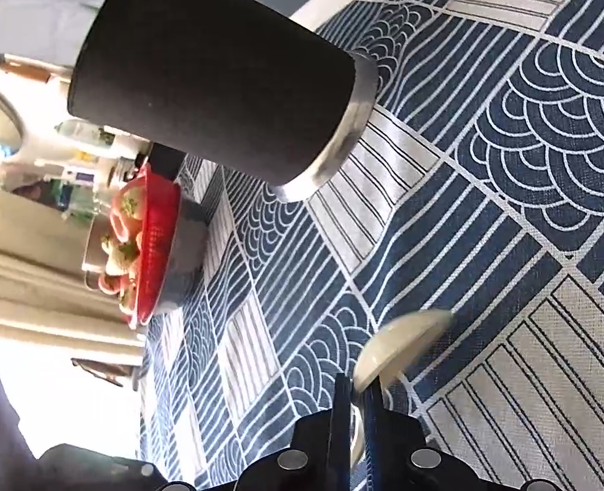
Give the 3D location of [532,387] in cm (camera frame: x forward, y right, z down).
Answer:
(9.4, 7.0, 4.2)

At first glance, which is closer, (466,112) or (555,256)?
(555,256)

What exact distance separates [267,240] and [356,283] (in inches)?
4.28

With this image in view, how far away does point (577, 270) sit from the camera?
9.2 cm

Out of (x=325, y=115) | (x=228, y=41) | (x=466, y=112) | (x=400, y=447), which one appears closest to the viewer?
(x=400, y=447)

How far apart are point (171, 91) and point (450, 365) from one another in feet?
0.589

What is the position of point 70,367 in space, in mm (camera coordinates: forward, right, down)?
(1267, -957, 450)

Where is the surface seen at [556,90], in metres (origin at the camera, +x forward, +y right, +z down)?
(0.111, 0.093, -0.063)

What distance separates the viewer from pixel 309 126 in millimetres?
209

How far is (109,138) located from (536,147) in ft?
2.454

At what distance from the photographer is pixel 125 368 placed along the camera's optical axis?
4.145 ft

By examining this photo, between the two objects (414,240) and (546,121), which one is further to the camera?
(414,240)

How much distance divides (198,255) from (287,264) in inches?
6.90

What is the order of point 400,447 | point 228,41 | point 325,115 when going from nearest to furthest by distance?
point 400,447, point 228,41, point 325,115

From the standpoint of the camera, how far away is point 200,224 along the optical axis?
39.2 cm

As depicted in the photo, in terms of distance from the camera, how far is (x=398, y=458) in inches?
3.11

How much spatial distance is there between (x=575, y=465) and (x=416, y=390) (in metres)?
0.068

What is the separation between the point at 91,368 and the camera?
1.240 metres

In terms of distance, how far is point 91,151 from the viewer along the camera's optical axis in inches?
29.16

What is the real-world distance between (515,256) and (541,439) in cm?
6.1

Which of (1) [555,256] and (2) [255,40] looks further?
(2) [255,40]

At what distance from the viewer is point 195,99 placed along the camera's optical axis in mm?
182

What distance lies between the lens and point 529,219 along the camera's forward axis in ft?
0.364
